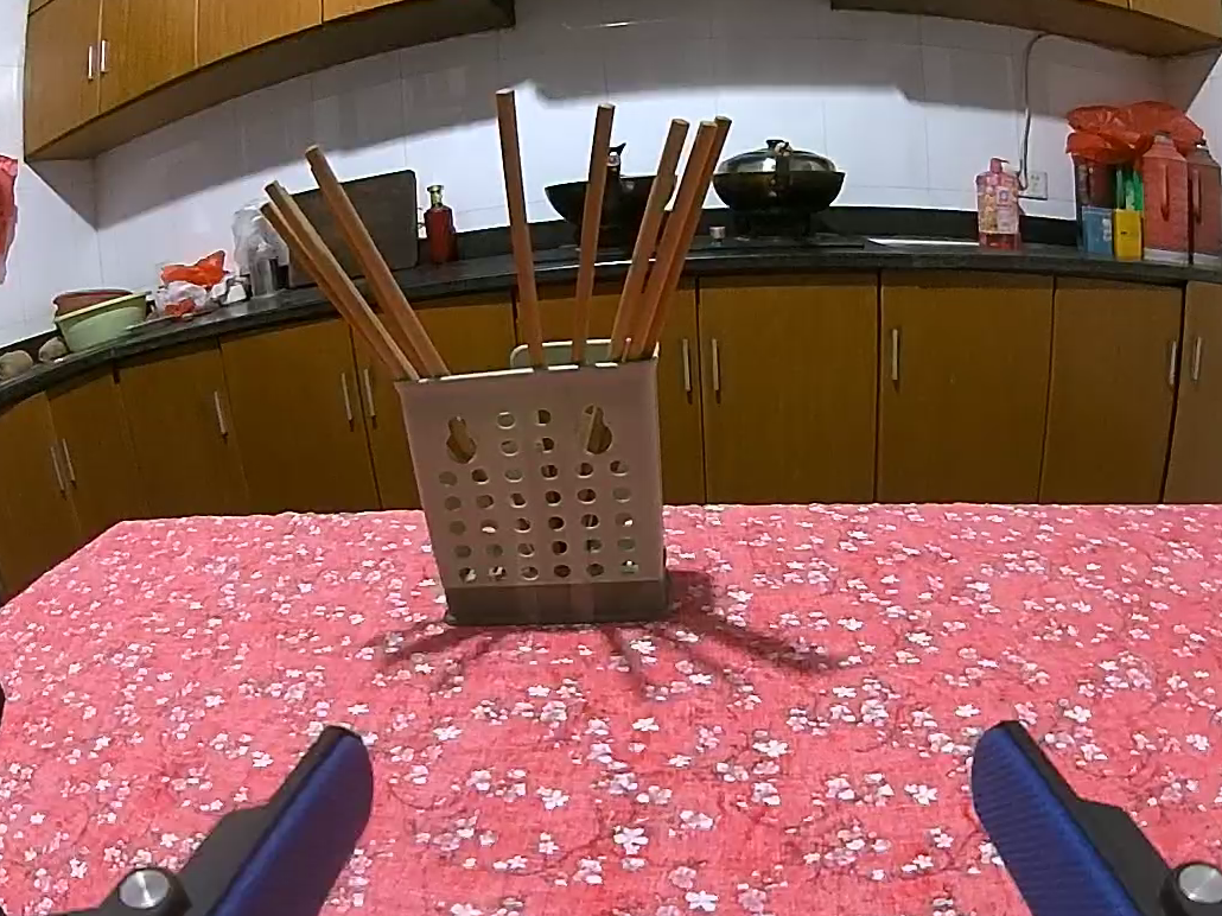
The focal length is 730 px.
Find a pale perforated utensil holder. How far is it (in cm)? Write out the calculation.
Pixel: (548, 521)
Edge pixels: (419, 491), (660, 478)
Size in the image = sqrt((660 - 419)^2 + (491 - 478)^2) = 241 px
Real size ≈ 12.8 cm
Distance = focal length * real size / size in the image = 730 * 12.8 / 241 = 38.8 cm
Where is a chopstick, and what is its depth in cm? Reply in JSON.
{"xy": [396, 312], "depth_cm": 31.4}
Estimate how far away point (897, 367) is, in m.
1.469
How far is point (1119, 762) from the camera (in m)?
0.258
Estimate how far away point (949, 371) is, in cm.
146.7
